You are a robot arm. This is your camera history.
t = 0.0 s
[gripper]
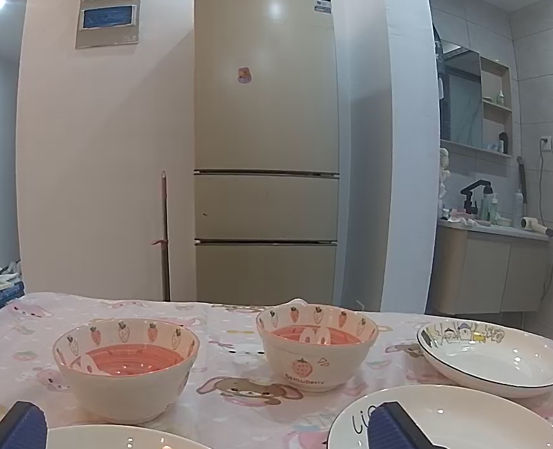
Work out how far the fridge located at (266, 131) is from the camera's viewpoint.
About 4.4 ft from the camera.
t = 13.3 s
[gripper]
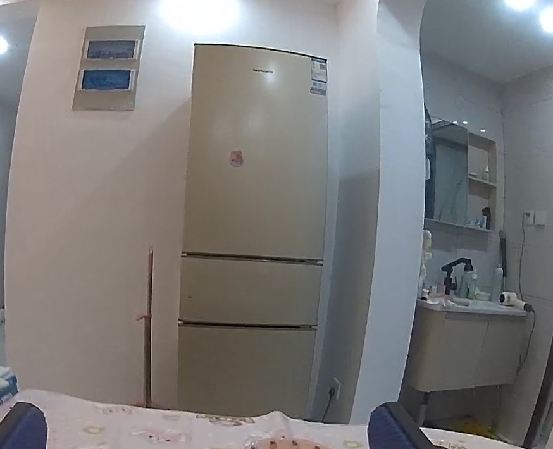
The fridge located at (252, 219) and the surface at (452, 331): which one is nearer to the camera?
The fridge located at (252, 219) sits closer.
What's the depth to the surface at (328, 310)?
The surface at (328, 310) sits about 6.5 ft away.
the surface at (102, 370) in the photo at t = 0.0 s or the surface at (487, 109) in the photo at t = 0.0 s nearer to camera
The surface at (102, 370) in the photo at t = 0.0 s is closer to the camera.
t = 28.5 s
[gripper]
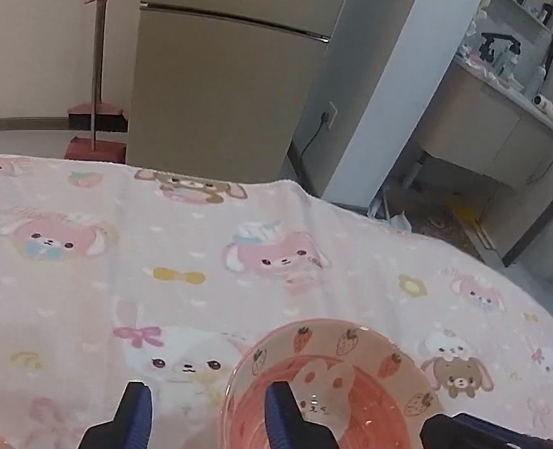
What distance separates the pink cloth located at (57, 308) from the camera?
It's 0.7 ft away.
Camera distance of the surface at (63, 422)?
The depth is 0.5 ft.
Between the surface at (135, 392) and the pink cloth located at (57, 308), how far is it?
Looks like 0.4 ft.
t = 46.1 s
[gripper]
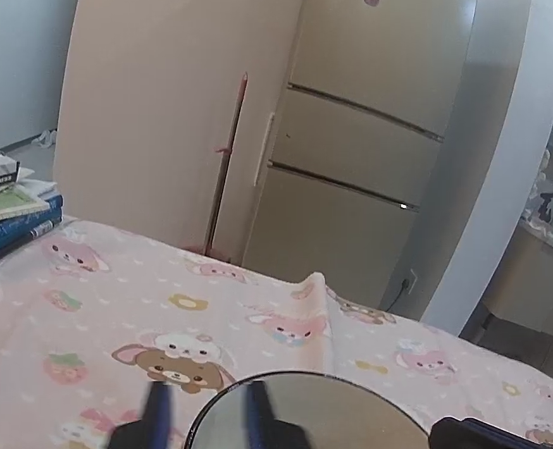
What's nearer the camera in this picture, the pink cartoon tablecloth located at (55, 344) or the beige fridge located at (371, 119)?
The closer one is the pink cartoon tablecloth.
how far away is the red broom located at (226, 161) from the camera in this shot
4.4 ft from the camera.
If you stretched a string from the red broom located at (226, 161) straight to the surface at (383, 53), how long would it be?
Looks like 2.1 ft.
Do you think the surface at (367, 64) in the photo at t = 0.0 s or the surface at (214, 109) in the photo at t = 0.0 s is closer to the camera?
It looks like the surface at (214, 109) in the photo at t = 0.0 s is nearer.
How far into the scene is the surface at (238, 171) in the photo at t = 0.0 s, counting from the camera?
It's roughly 4.4 ft from the lens.
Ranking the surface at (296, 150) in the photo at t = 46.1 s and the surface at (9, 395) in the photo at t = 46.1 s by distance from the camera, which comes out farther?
The surface at (296, 150) in the photo at t = 46.1 s.
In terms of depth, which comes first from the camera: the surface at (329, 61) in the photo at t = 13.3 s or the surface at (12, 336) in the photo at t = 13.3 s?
The surface at (12, 336) in the photo at t = 13.3 s.
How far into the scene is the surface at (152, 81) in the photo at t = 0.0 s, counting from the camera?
It's 5.6 ft away.
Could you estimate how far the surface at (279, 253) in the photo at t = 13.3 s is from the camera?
4.6 ft from the camera.
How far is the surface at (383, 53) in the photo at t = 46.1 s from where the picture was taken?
3.5 ft.
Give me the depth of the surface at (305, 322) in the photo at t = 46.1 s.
Around 1.2 ft.
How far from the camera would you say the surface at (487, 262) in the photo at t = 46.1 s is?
Estimated at 4.6 ft.
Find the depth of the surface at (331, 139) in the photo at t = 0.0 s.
Depth: 4.6 ft.
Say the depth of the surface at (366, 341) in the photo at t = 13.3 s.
The depth is 5.1 ft.
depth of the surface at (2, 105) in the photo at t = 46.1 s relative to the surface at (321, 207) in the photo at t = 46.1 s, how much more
About 4.2 ft.
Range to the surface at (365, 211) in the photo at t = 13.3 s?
Depth: 5.6 ft.
